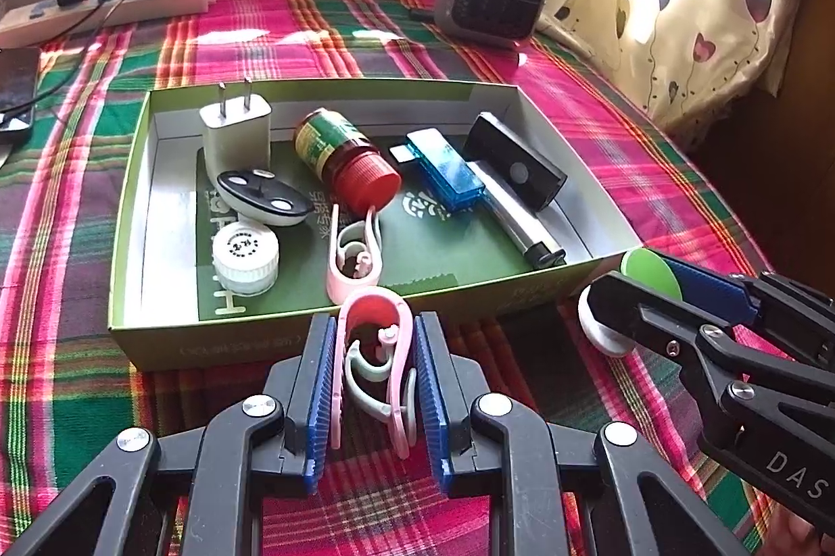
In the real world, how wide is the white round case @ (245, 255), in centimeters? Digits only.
2.7

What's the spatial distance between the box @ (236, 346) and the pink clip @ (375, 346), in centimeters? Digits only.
5.0

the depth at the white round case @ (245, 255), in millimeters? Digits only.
158

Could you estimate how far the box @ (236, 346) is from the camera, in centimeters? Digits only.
13.5

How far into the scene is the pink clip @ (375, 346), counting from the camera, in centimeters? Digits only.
12.2

